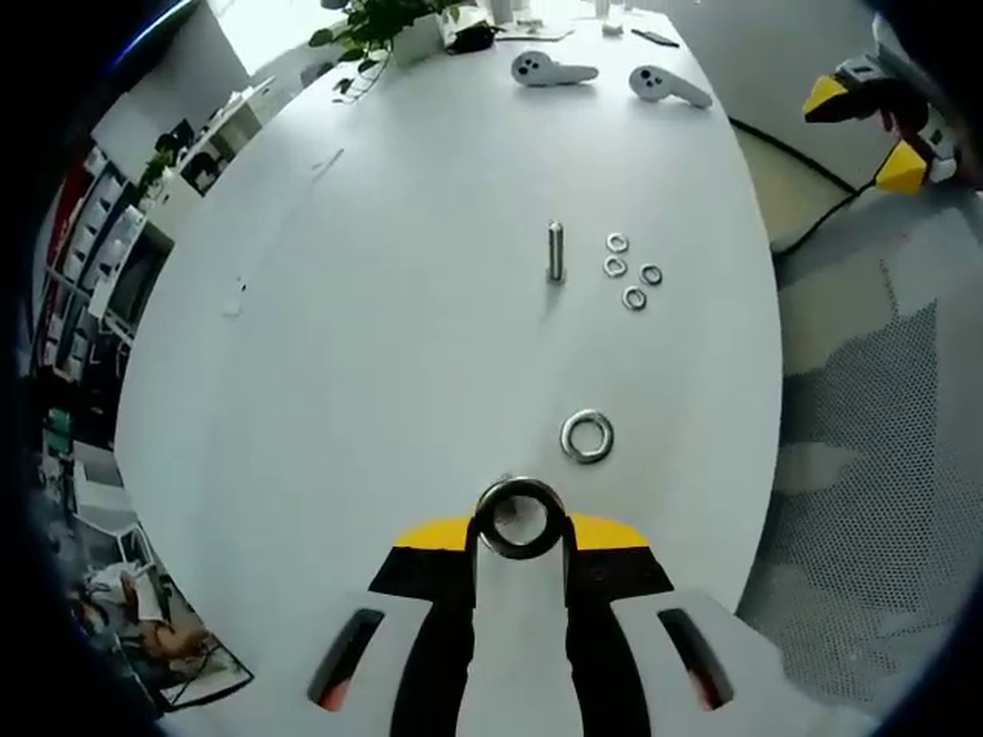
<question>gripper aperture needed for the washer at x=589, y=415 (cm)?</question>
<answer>I'd say 3.5cm.</answer>
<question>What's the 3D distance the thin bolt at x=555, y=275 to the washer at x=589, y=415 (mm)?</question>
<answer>~107mm</answer>
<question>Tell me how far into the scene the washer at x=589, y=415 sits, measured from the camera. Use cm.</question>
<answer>That's 21.3cm.</answer>
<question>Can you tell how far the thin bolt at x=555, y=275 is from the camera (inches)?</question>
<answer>9.4in.</answer>
